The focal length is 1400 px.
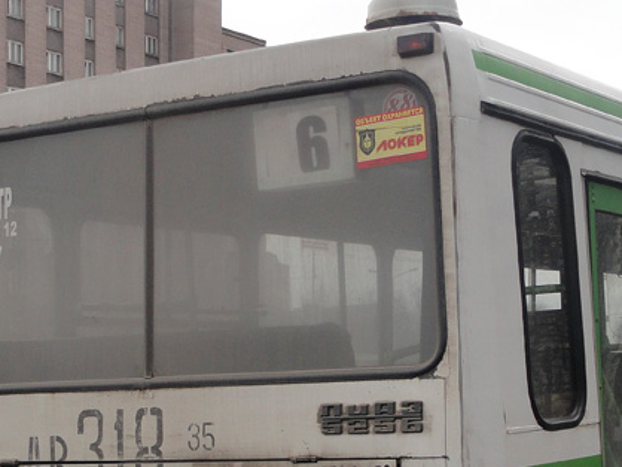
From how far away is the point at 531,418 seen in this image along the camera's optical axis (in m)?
4.66

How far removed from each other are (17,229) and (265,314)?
121 cm

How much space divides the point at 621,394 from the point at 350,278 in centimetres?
139

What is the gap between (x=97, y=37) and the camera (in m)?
80.2

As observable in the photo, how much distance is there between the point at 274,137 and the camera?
4857 millimetres

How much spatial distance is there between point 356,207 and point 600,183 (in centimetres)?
122

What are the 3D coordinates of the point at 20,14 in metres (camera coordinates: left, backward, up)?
(15.28, -75.33, 11.46)

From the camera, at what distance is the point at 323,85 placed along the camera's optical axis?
4.76 meters

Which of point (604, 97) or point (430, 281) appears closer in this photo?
point (430, 281)

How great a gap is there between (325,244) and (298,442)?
0.67m

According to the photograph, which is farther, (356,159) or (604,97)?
(604,97)

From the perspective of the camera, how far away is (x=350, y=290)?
182 inches

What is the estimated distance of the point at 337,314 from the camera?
4.62 metres

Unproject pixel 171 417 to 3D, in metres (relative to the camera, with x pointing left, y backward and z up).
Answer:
(0.48, -4.83, -0.64)

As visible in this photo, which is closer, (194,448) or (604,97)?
(194,448)

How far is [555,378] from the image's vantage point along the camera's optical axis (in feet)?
16.0

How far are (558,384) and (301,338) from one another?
3.10 feet

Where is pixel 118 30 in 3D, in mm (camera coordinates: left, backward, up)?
(10935, -81199, 11465)

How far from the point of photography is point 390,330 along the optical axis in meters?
4.51

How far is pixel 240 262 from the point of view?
4839 mm

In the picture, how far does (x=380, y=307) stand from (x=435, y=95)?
0.70m
